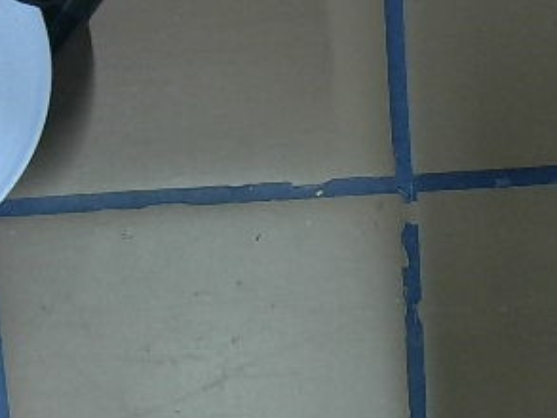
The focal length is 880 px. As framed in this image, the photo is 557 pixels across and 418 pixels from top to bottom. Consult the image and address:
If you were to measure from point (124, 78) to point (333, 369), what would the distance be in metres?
0.20

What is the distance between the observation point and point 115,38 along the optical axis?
49.5 centimetres

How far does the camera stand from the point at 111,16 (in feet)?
1.62

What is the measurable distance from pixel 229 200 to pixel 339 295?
0.268ft

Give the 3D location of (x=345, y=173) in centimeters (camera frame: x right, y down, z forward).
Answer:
(3.7, -1.9, 48.8)

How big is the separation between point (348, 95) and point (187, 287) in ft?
0.46

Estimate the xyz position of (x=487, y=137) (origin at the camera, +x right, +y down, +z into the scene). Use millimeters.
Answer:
(114, -39, 478)

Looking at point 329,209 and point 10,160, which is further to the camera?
point 329,209

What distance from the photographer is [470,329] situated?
0.49 metres

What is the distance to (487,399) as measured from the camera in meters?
0.49

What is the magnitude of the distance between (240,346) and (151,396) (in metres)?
0.06

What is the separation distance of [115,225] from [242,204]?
7.3 centimetres

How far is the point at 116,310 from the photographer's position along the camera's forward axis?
50.8cm

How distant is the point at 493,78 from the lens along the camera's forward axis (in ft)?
1.56

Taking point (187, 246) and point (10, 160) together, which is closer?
point (10, 160)

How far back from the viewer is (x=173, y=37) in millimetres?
491

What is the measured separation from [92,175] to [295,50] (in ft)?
0.44

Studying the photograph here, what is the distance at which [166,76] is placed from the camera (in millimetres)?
494

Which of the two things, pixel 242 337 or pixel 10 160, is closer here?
pixel 10 160

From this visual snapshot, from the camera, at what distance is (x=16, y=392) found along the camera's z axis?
0.52m

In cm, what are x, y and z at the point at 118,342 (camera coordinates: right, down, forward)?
(-9.1, 7.7, 50.9)
